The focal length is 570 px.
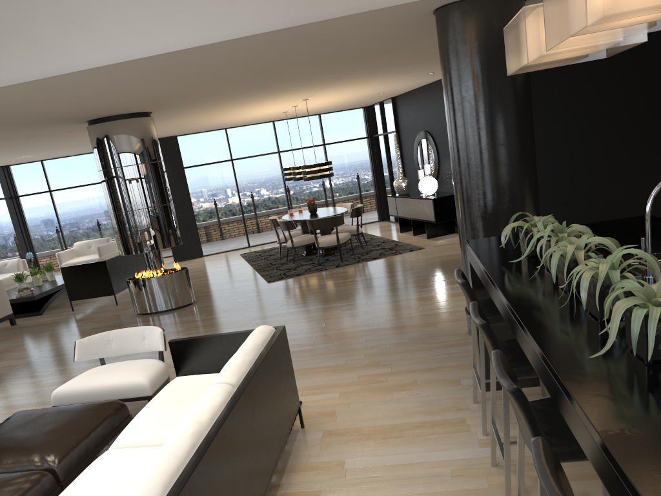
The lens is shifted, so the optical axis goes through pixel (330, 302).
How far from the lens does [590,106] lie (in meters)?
7.94

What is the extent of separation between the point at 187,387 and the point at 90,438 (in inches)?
24.7

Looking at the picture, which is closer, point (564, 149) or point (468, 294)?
point (468, 294)

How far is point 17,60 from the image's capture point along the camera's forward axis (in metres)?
4.56

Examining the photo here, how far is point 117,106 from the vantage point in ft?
22.2

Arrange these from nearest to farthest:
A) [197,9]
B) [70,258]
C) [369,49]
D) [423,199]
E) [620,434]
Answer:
[620,434], [197,9], [369,49], [423,199], [70,258]

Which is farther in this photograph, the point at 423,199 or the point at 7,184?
the point at 7,184

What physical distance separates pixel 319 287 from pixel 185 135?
6465 mm

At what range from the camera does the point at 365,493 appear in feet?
10.1

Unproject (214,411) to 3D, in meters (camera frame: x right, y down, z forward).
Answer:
(-0.51, 0.48, 2.51)

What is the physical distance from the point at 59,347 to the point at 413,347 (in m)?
4.71

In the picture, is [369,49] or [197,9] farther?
[369,49]

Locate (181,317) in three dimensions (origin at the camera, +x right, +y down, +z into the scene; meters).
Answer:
(-2.03, 0.20, 7.73)

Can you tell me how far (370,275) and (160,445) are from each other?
569 centimetres

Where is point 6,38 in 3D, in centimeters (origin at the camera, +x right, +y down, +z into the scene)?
(-257, -210, 452)

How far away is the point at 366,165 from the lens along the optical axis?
45.3 feet

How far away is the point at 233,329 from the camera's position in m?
6.69

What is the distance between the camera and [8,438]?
3.37 m

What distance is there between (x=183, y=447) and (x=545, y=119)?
24.8ft

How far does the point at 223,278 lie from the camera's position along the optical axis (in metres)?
10.1

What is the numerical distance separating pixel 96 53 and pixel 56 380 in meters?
3.29

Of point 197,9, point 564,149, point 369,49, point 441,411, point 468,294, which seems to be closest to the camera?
point 468,294

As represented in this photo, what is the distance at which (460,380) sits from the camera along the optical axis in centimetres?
428
